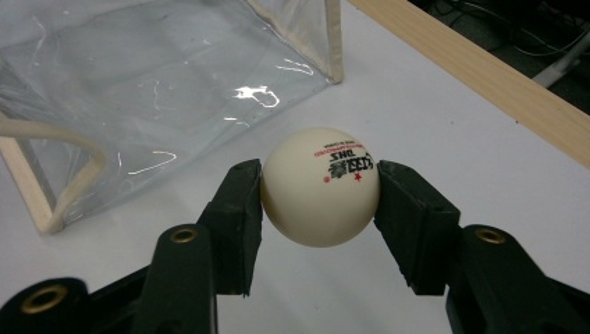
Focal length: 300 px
Prompt: Tell me the distance from the camera to the ping-pong ball. Measure in inches. No need to be exact. Return JSON.
Response: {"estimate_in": 3}

Prompt: Would the ping-pong ball make it through a 0.7 inches-wide passage? Return JSON.
Response: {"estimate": false}

